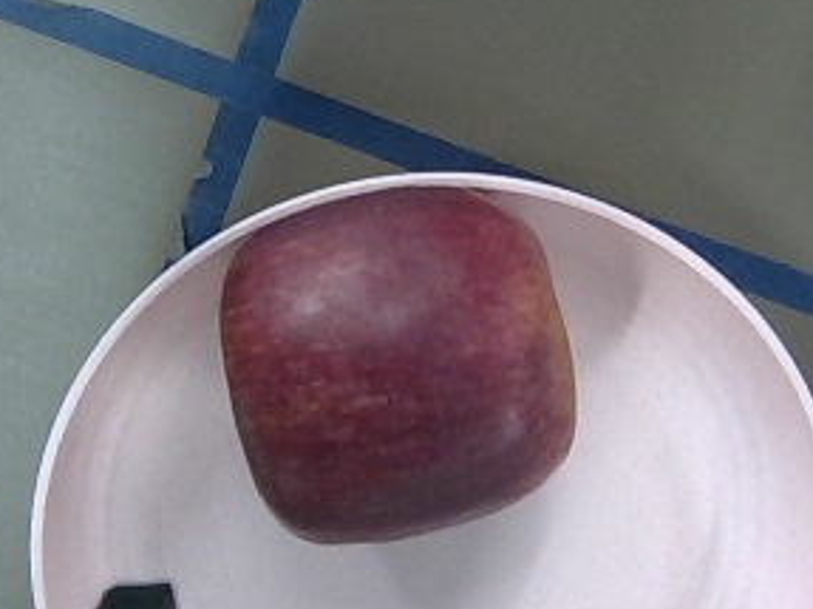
the dark red apple at (389, 318) width across:
68 mm.
